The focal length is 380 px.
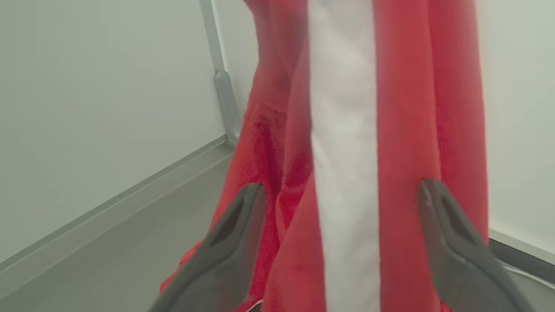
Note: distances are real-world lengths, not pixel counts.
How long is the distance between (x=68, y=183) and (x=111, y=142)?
0.348ft

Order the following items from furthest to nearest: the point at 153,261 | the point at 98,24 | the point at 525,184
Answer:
the point at 153,261 > the point at 98,24 > the point at 525,184

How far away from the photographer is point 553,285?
0.608 m

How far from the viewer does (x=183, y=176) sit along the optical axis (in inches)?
37.48

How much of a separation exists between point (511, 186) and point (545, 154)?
86 mm

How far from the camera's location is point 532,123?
1.713 ft

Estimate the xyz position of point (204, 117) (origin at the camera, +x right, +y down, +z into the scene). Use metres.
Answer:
(-0.171, -0.093, 0.946)

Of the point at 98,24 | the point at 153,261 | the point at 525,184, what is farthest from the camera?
the point at 153,261

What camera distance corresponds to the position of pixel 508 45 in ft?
1.634

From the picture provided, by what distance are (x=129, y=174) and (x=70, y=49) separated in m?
0.277

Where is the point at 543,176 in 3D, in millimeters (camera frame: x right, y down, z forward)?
(420, 33, 547)

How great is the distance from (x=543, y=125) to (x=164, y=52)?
70.7 centimetres

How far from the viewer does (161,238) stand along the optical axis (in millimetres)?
893

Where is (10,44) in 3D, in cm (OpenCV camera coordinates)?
(-40.1, -17.0, 63.3)

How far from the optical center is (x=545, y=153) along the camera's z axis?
1.734 feet

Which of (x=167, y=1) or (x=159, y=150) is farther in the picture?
(x=159, y=150)

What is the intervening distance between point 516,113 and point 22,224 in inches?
33.74

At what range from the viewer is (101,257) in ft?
2.835

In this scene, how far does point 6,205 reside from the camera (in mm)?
710

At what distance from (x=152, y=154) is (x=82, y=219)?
0.184 metres

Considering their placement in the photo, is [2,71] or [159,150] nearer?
[2,71]

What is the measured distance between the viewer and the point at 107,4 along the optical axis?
708 mm
